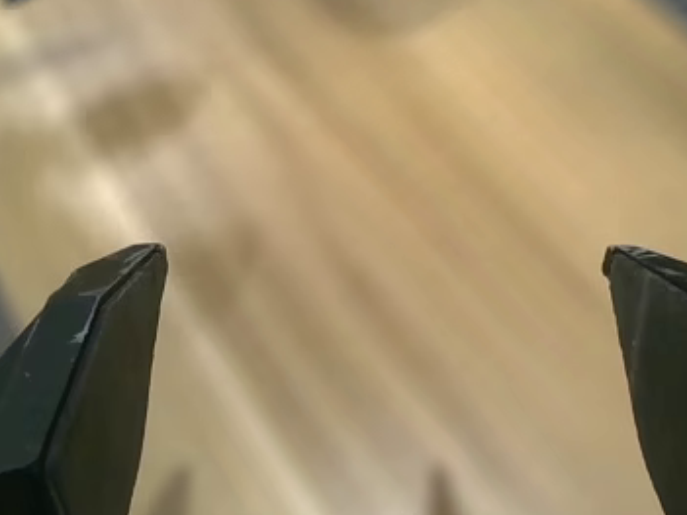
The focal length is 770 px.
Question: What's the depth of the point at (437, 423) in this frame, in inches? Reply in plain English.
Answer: In camera coordinates, the point at (437, 423) has a depth of 9.4 in.

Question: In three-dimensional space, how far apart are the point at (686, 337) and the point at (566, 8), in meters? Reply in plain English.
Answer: distance from the point at (686, 337) to the point at (566, 8) is roughly 0.256 m

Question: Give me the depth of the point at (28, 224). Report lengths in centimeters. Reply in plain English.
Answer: The camera is separated from the point at (28, 224) by 26.9 cm.

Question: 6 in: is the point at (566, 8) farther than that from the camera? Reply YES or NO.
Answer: YES

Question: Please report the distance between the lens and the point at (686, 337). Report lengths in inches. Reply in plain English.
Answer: The camera is separated from the point at (686, 337) by 4.0 in.

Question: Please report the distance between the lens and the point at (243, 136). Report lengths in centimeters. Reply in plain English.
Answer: The point at (243, 136) is at a depth of 29.0 cm.

